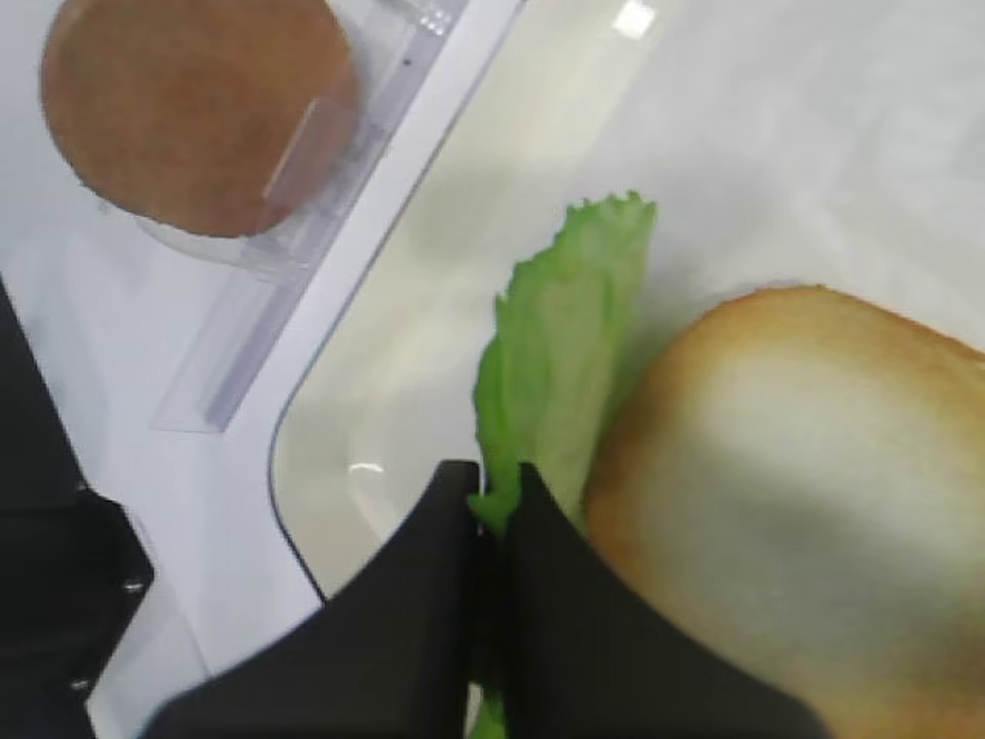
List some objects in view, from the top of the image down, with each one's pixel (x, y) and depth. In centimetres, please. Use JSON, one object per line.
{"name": "clear plastic holder", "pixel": [396, 43], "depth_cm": 26.9}
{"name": "brown round patty", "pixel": [182, 114], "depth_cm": 23.6}
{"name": "white tray", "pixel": [839, 145], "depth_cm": 16.8}
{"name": "bread bun", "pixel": [796, 484], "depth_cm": 15.0}

